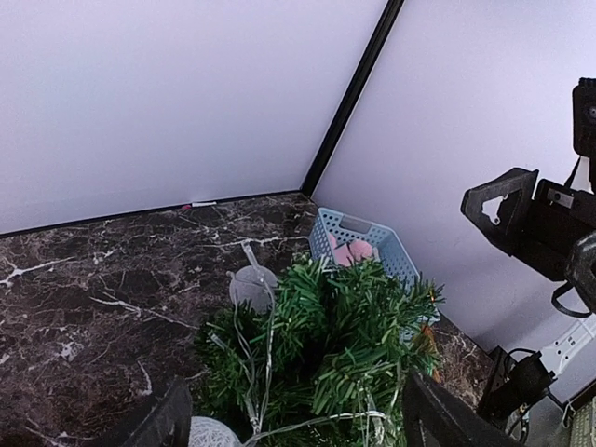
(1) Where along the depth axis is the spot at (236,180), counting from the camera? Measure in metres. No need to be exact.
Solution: ~0.77 metres.
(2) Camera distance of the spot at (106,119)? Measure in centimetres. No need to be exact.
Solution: ~46 centimetres.
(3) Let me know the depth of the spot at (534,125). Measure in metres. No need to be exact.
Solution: ~0.55 metres.
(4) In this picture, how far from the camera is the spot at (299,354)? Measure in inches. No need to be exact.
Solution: ~7 inches.
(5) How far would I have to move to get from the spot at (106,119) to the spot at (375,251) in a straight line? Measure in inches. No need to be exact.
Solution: ~25 inches.
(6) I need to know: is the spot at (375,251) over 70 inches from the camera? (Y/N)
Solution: N.
